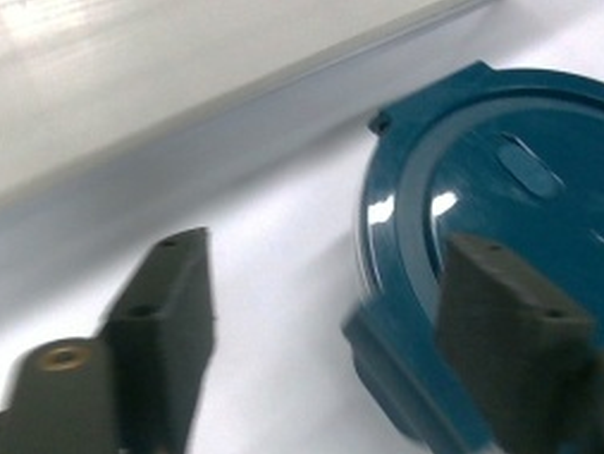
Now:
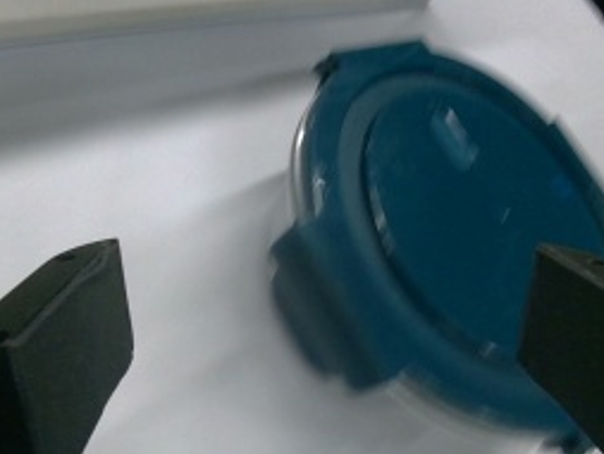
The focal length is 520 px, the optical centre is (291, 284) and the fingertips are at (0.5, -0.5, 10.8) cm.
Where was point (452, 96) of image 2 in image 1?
[526, 114]
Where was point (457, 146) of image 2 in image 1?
[537, 172]
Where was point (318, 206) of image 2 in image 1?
[380, 281]
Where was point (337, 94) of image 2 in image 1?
[392, 151]
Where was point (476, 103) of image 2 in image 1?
[559, 113]
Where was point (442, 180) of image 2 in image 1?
[522, 216]
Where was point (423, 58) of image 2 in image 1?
[484, 83]
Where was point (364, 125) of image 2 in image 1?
[423, 178]
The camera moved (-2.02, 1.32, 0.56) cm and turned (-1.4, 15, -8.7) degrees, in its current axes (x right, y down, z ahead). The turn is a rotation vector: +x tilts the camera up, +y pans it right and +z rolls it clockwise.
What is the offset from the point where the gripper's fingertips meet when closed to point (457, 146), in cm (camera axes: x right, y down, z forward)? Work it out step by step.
In image 1: (537, 172)
Lens distortion: small
Without the rotation = (537, 172) rotated by (1.4, -15, 8.7) degrees = (400, 194)
Shift in x = 400 − 457 = -57 px
Pixels from centre = 400 − 291 = 109 px
Depth = (focal length × move right − pixels from centre × move ahead) / shift = (520 × (-2.02) − 109 × 0.56) / (-57) = (-1050.4 − 61.04) / (-57) = -1111.44 / (-57) = 19.5 cm
Right of the camera = (x − centre x) × depth / focal length = (457 − 291) × 19.5 / 520 = 6.2 cm
Down from the camera = (y − centre y) × depth / focal length = (146 − 284) × 19.5 / 520 = -5.2 cm
From the fingertips = (right, down, depth) − fingertips = (6.2, -5.2, 19.5) − (0.5, -0.5, 10.8) = (5.7, -4.7, 8.7) cm
Would closing now pinch that exact spot? no
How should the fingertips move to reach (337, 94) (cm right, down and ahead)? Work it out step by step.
In image 1: (392, 151)
Lens distortion: small
Without the rotation = (392, 151) rotated by (1.4, -15, 8.7) degrees = (275, 147)
Shift in x = 275 − 337 = -62 px
Pixels from centre = 275 − 291 = -16 px
Depth = (focal length × move right − pixels from centre × move ahead) / shift = (520 × (-2.02) − (-16) × 0.56) / (-62) = (-1050.4 − (-8.96)) / (-62) = -1041.44 / (-62) = 16.8 cm
Right of the camera = (x − centre x) × depth / focal length = (337 − 291) × 16.8 / 520 = 1.5 cm
Down from the camera = (y − centre y) × depth / focal length = (94 − 284) × 16.8 / 520 = -6.1 cm
From the fingertips = (right, down, depth) − fingertips = (1.5, -6.1, 16.8) − (0.5, -0.5, 10.8) = (1.0, -5.6, 6.0) cm
Would closing now pinch that exact spot? no
